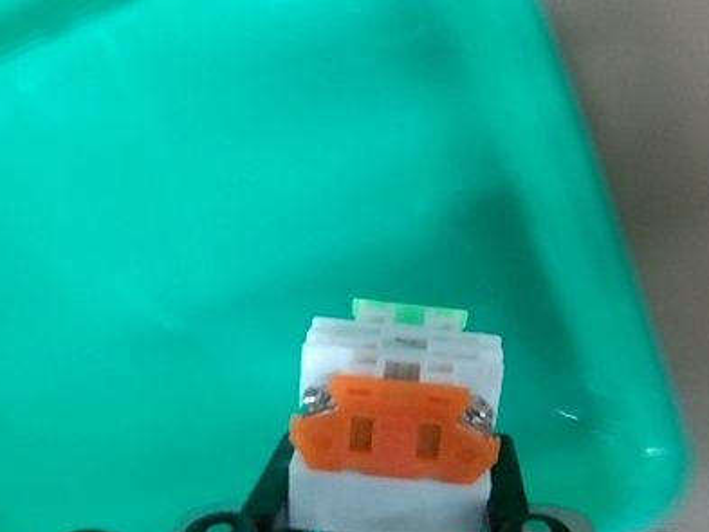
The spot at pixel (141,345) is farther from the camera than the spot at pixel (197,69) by 5cm.
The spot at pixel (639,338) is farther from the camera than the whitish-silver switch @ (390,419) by 9cm.
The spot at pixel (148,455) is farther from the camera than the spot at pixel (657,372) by 8cm.
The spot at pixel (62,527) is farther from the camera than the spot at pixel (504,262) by 9cm.
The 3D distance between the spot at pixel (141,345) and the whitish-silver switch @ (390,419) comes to 18cm.
